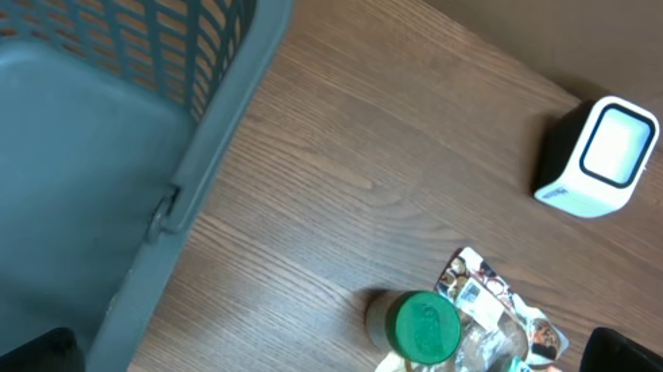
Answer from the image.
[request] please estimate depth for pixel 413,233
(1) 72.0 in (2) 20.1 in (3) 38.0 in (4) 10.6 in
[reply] (2)
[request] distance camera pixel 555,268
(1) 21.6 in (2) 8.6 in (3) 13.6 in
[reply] (1)
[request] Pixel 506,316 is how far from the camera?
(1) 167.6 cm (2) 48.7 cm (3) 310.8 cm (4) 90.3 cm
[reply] (2)
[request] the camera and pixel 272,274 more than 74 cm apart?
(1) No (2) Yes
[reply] (1)
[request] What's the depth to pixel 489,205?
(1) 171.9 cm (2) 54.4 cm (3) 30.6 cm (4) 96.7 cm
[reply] (2)
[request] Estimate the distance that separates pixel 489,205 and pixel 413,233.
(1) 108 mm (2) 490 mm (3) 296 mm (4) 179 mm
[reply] (1)
